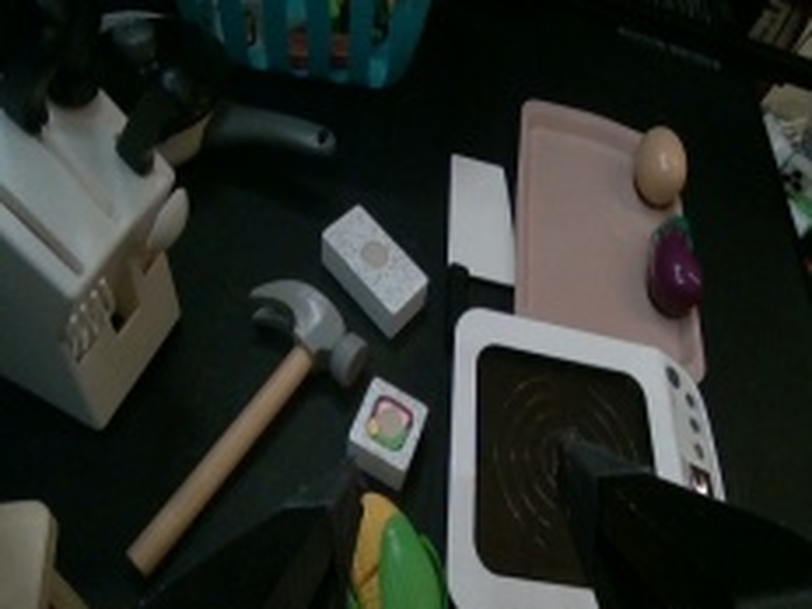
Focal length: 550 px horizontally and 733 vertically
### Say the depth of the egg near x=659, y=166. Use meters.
0.458 m

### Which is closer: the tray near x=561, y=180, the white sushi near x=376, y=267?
the white sushi

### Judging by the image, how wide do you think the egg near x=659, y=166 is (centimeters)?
4.2 cm

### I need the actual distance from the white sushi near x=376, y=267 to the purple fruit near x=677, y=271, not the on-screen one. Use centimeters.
22.3 cm

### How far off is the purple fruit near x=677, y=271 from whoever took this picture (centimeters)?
40.9 cm

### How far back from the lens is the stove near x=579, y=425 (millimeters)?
334 mm

